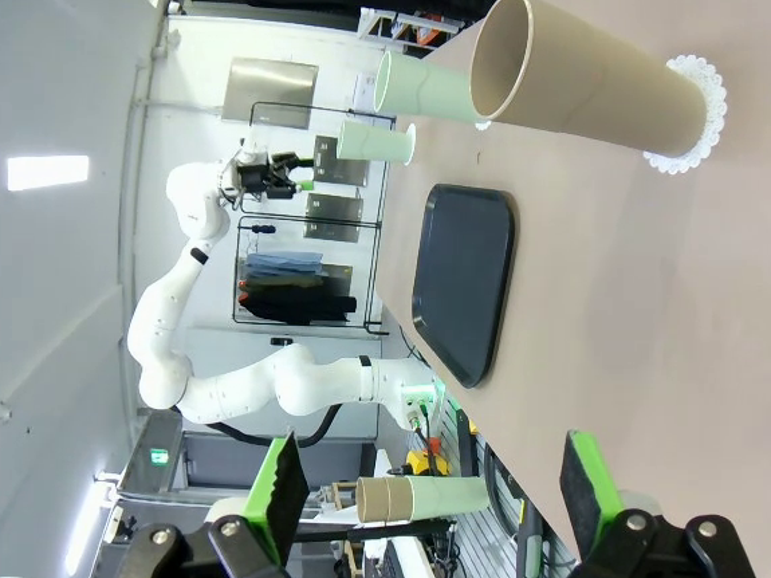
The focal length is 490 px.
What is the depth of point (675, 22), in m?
0.310
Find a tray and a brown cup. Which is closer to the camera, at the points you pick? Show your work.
Tray: at (461, 278), depth ≈ 71.4 cm
Brown cup: at (581, 74), depth ≈ 24.4 cm
Compare the depths: 24.4 < 71.4
Closer: brown cup
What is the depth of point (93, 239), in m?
3.094
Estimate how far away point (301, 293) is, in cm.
447.7
